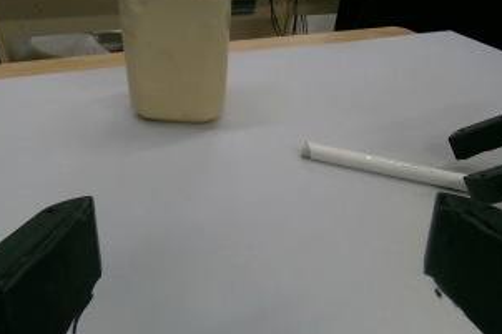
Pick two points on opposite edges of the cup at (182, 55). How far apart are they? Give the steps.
True size ≈ 7.9 cm
Endpoints: (125, 55), (226, 55)
Size in the image = 226 - 125 = 101 px
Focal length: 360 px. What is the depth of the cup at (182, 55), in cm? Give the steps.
Distance = focal length * true size / size in the image = 360 * 7.9 / 101 = 28.2 cm
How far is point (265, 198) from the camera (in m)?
0.26
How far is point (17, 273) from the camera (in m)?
0.06
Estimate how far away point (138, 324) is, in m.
0.18
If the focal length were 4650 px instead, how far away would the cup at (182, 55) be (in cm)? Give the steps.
Distance = focal length * true size / size in the image = 4650 * 7.9 / 101 = 363.7 cm
